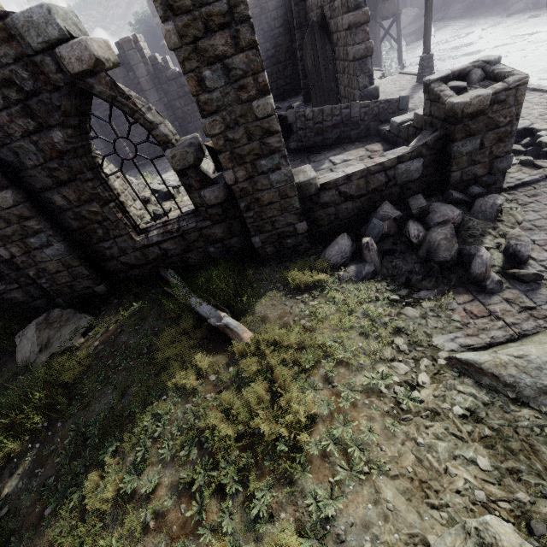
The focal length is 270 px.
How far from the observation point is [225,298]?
5781 millimetres

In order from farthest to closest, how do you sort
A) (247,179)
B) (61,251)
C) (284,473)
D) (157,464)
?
(61,251) > (247,179) > (157,464) > (284,473)

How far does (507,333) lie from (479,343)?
424 mm

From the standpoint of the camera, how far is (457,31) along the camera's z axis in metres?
34.6

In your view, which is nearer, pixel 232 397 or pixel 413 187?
pixel 232 397

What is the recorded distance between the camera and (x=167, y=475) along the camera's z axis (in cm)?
362

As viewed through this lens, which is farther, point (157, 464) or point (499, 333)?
point (499, 333)

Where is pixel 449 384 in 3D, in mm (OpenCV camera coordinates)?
(2406, 1516, 3746)

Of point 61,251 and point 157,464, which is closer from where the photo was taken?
point 157,464

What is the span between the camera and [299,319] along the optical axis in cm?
522

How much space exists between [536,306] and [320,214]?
4353 millimetres

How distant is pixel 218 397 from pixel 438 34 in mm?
52830

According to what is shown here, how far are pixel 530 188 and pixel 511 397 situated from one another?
5.62 metres

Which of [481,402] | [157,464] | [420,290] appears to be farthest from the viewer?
[420,290]

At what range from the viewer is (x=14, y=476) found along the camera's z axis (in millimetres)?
4363

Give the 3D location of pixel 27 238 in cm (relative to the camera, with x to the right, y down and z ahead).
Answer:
(-538, -76, 598)

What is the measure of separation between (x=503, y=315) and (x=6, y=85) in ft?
29.8

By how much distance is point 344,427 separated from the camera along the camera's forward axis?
3535mm

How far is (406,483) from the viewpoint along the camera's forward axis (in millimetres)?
2996

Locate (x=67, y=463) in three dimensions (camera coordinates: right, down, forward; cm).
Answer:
(-315, 292, 420)

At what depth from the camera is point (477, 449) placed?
124 inches

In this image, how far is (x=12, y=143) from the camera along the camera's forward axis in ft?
16.8

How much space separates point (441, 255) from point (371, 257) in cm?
126
